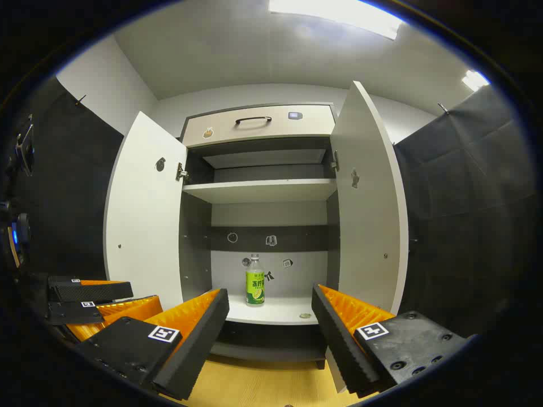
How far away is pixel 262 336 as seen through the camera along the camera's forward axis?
0.577m

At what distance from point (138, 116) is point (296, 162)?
618 mm

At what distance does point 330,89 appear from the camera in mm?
1526

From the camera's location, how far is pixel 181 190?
50.3cm

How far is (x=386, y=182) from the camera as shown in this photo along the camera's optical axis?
0.220m

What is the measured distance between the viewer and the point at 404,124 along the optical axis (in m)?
1.471

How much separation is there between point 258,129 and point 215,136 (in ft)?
0.466

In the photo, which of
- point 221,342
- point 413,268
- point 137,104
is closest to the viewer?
point 221,342

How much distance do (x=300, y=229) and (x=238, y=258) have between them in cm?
28.8

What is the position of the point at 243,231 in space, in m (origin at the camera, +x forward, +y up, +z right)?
(0.727, -0.131, -0.115)

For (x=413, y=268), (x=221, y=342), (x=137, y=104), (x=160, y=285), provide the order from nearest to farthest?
(x=160, y=285), (x=221, y=342), (x=413, y=268), (x=137, y=104)

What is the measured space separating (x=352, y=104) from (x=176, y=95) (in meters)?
2.171

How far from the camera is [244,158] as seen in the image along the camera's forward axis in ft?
2.266

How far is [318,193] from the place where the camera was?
60.2 centimetres

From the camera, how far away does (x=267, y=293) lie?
2.211 ft

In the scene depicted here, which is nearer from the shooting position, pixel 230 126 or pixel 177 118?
pixel 230 126

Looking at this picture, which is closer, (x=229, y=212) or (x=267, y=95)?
(x=229, y=212)

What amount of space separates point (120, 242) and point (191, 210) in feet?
1.074

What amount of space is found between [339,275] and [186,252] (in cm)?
47.3

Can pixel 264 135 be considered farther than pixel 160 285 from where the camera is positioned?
Yes

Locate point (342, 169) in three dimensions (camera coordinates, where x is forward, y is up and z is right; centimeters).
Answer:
(41.4, 9.4, 17.5)

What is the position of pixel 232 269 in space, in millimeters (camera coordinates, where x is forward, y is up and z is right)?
(703, -318, -165)

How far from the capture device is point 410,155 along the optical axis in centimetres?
91.6
